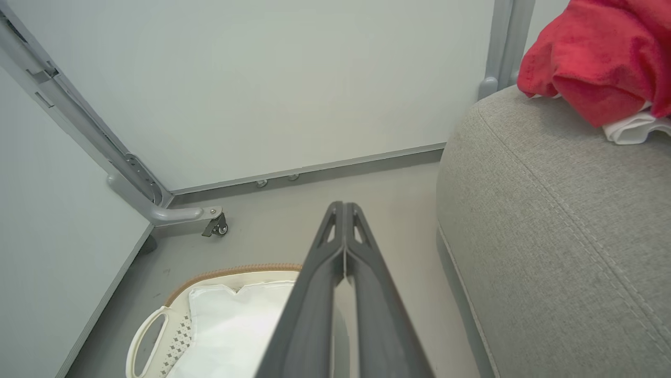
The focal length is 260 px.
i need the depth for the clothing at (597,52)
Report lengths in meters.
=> The clothing at (597,52) sits about 0.194 m away.
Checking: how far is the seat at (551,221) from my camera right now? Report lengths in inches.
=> It's roughly 8.4 in from the lens.
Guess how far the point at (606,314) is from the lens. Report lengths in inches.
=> Maybe 6.5 in.
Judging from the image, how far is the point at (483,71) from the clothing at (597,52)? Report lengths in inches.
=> approx 16.8 in
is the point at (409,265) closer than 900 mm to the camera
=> Yes.
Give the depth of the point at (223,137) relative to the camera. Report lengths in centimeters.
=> It's about 69.3 cm away.
